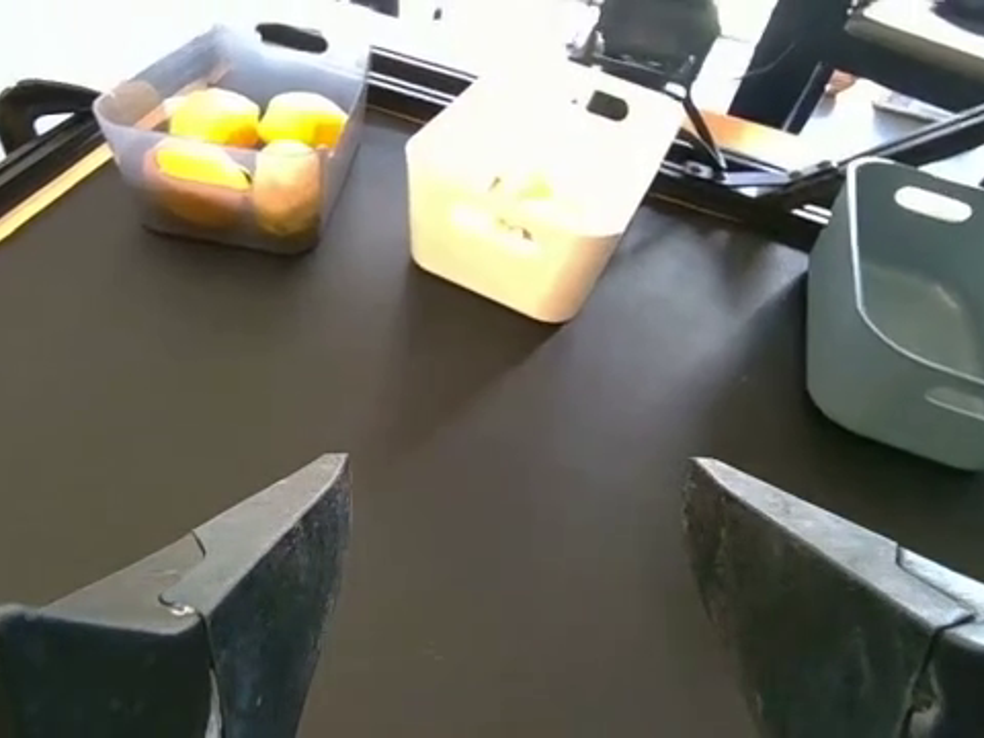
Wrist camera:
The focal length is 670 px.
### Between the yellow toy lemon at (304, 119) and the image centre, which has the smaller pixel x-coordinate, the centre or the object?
The object.

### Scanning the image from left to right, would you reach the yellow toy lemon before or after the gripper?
Before.

